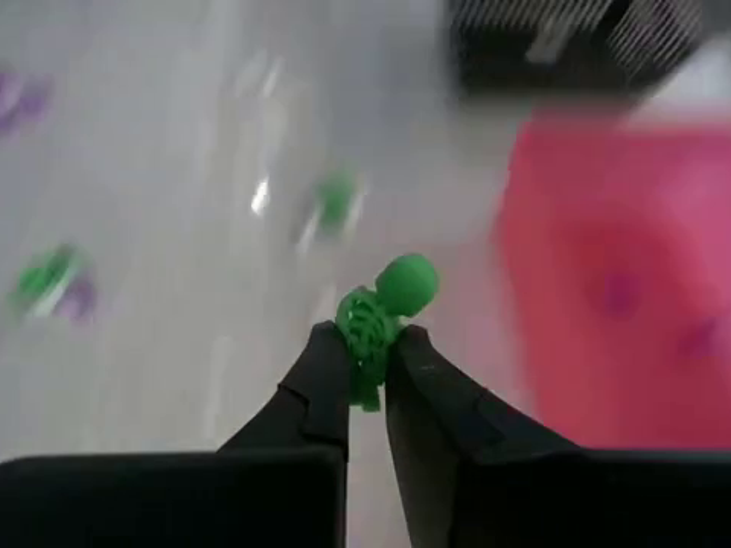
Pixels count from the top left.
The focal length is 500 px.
<question>i need the depth for pixel <242, 86></question>
<answer>13.4 in</answer>
<question>Can you measure pixel <711, 163> to pixel <242, 86>?</question>
<answer>11.2 in</answer>
<question>More than 8 in between the camera and pixel <177, 130>?</question>
<answer>yes</answer>
<question>Is the camera more than 9 in away from the little green trinket at <381, 309>?</question>
<answer>no</answer>
<question>What's the depth of pixel <711, 163> in this frame?</question>
<answer>10.5 in</answer>
<question>How far away does pixel <79, 277> sit from the point where this was shot?</question>
<answer>10.3 in</answer>
